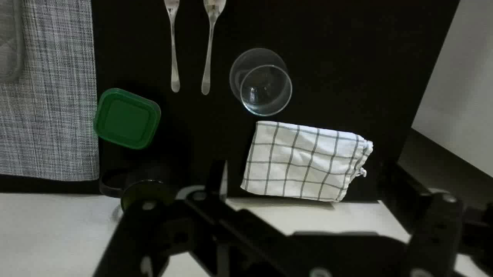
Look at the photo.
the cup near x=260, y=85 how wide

~10.6 centimetres

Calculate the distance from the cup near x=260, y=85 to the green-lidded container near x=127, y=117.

~21.8 centimetres

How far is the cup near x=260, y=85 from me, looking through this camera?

~46.1 centimetres

